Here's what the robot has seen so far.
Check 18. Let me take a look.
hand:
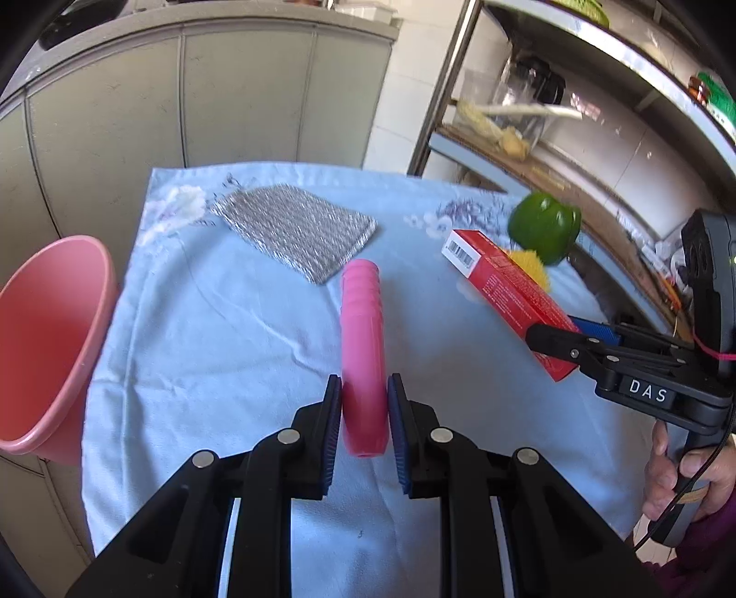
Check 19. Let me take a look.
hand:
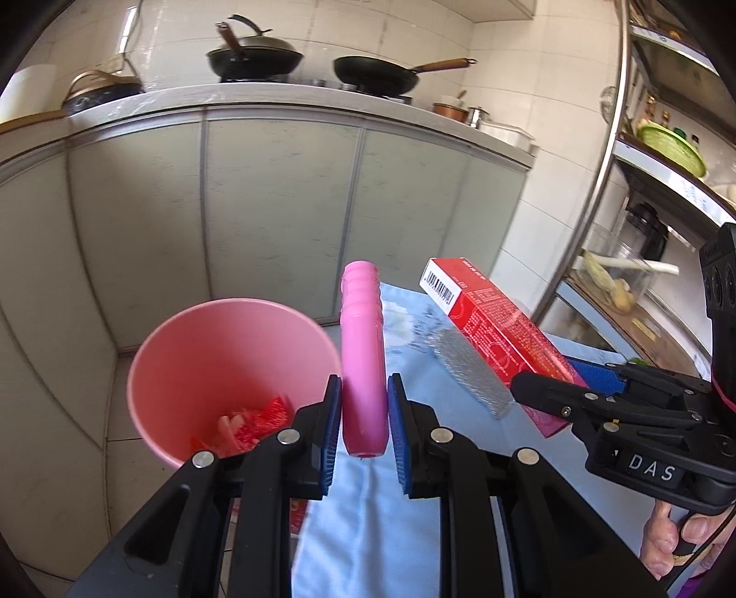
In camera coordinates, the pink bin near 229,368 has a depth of 14.1 inches.
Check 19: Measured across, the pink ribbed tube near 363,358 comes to 0.8 inches.
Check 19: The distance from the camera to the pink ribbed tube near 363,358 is 5.2 inches.
